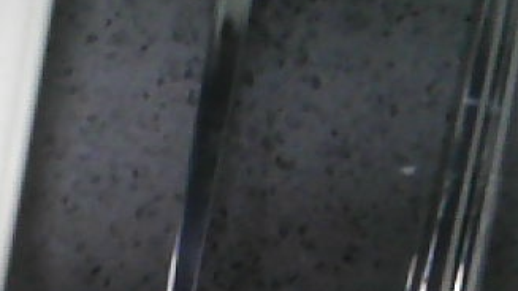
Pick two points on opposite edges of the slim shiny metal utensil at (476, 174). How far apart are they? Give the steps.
Physical size ≈ 1.3 cm
Endpoints: (442, 169), (500, 179)
Size in pixels = √((500 − 442)² + (179 − 169)²) = 59 px
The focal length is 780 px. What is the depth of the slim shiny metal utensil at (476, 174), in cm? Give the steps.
Depth = focal length × physical size / size in pixels = 780 × 1.3 / 59 = 17.2 cm
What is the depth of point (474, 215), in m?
0.169
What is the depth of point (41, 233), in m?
0.169
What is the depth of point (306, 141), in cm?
16.8
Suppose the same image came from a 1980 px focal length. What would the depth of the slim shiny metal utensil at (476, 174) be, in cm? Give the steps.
Depth = focal length × physical size / size in pixels = 1980 × 1.3 / 59 = 43.6 cm
